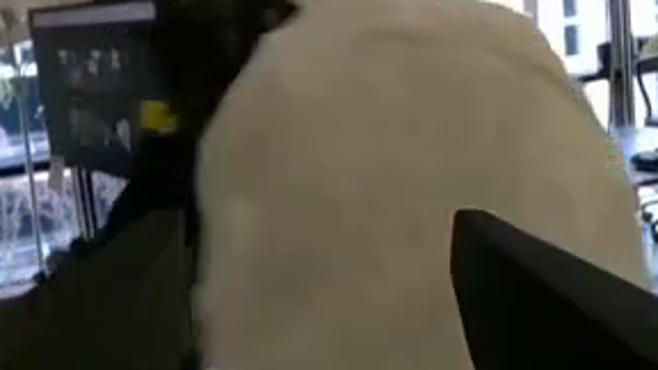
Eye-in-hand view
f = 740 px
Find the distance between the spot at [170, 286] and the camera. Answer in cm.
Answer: 9.2cm.
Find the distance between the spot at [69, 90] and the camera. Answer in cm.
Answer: 134.4cm.
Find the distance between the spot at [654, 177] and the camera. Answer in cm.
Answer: 283.6cm.
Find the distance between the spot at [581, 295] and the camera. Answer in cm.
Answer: 8.0cm.
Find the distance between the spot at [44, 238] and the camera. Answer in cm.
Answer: 335.0cm.
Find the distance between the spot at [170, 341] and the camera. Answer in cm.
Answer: 9.8cm.
